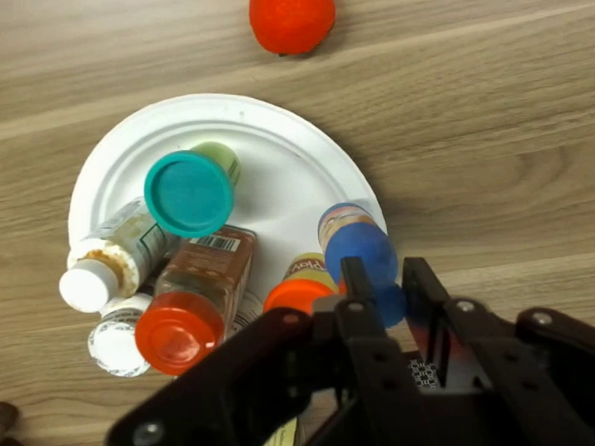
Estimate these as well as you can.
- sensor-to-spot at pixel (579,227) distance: 29.6 cm
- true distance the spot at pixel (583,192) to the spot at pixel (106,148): 30.6 cm
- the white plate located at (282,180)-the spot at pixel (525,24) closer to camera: the spot at pixel (525,24)
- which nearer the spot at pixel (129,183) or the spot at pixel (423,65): the spot at pixel (423,65)
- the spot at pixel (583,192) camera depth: 28.7 cm
